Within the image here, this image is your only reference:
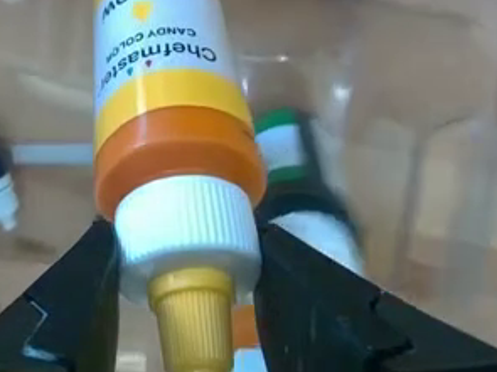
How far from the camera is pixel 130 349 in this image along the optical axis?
283 mm

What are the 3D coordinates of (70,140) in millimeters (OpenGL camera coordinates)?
(-79, 20, -233)

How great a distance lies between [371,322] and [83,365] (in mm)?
36

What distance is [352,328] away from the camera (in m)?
0.072

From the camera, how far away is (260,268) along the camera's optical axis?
0.325ft

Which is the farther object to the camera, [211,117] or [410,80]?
[410,80]

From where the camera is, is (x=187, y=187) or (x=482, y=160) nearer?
(x=187, y=187)

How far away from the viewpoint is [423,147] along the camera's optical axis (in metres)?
0.233

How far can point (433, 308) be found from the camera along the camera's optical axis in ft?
0.872

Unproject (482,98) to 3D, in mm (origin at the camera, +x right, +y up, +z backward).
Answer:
(86, 33, -224)

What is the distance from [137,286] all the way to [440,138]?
0.168 meters

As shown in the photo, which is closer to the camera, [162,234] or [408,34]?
[162,234]

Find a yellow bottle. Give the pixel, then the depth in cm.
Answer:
(155, 21), 11.6 cm

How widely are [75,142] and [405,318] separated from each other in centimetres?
18.9

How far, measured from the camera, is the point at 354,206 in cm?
24.5

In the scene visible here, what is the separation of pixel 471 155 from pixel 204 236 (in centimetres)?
17.0

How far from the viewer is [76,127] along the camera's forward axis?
23.0 cm

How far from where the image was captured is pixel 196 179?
3.90 inches
